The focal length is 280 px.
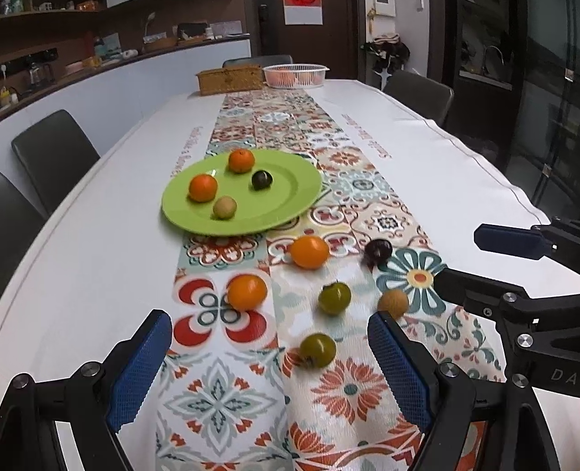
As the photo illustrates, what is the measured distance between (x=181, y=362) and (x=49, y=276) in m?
0.249

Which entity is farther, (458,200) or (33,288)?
(458,200)

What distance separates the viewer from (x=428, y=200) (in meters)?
0.365

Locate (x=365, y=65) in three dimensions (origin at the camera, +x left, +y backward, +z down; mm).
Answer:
(-688, -2028, -1480)

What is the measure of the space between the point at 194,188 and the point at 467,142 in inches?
88.92

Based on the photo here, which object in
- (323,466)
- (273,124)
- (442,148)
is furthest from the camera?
(273,124)

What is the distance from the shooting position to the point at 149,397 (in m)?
0.171

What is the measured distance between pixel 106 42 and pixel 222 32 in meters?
1.006

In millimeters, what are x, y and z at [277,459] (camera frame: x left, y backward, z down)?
(5, -142, 151)

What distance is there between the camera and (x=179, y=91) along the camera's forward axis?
1740mm

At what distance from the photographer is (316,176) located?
375mm

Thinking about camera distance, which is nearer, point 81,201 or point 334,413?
point 334,413

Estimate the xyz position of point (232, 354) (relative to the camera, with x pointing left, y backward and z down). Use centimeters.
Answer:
(4.5, -20.6, 9.7)

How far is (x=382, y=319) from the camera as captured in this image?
0.105m

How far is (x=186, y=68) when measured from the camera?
64.30 inches

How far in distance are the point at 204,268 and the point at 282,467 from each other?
8.05 inches

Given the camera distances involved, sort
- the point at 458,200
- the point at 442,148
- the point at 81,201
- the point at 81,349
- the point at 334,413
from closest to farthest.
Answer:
the point at 334,413
the point at 81,349
the point at 458,200
the point at 81,201
the point at 442,148

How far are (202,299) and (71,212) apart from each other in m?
0.346

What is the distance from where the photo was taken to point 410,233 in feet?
1.023

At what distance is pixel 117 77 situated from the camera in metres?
1.314

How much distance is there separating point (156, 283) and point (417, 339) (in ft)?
0.846

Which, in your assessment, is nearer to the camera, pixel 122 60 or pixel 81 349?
pixel 81 349

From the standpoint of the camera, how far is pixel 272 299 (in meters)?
0.247
